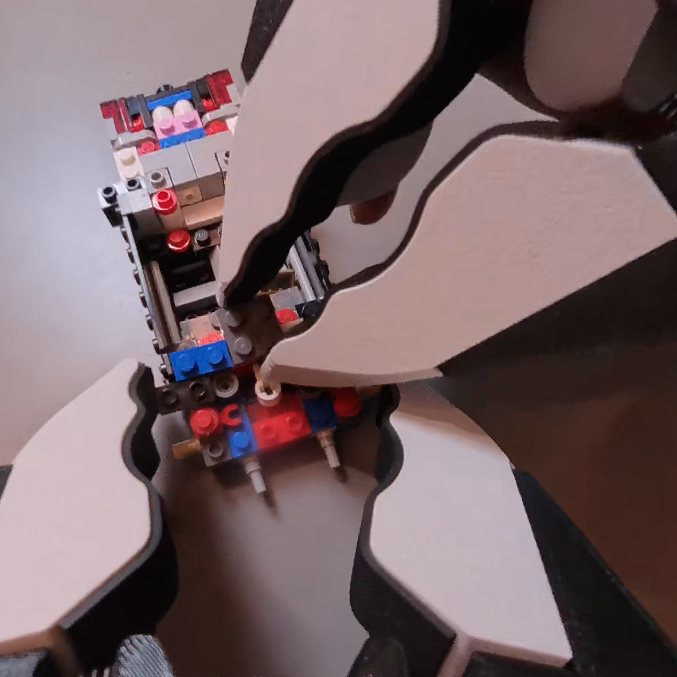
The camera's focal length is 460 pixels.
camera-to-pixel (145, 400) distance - 4 inches
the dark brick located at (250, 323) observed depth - 5 inches
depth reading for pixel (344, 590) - 5 inches
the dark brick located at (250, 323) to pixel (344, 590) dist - 3 inches
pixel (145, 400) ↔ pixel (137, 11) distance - 8 inches
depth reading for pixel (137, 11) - 9 inches
